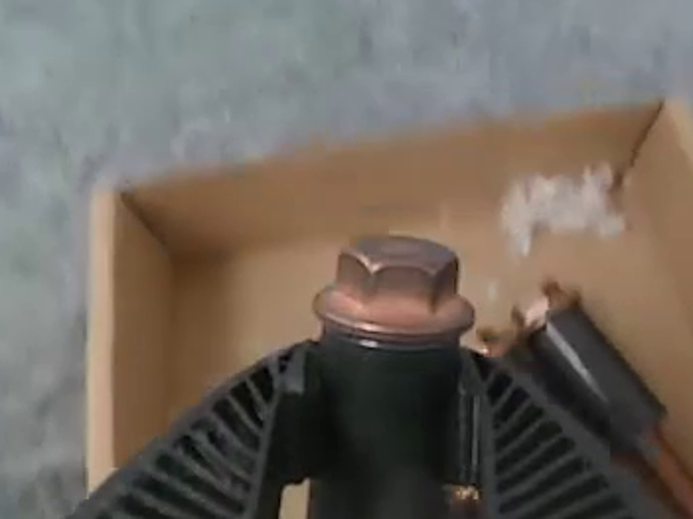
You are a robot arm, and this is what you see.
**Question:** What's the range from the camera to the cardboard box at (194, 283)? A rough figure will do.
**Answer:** 26 cm

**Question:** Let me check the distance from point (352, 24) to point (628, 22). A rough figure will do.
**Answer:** 9 cm

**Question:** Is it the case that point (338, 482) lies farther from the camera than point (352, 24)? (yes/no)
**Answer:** no

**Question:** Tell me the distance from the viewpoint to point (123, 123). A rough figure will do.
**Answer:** 28 cm

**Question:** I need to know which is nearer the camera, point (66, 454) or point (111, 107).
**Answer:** point (66, 454)

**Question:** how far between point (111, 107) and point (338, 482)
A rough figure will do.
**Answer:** 19 cm

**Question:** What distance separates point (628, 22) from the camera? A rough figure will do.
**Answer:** 28 cm

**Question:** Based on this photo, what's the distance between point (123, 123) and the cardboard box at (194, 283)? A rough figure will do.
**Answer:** 6 cm

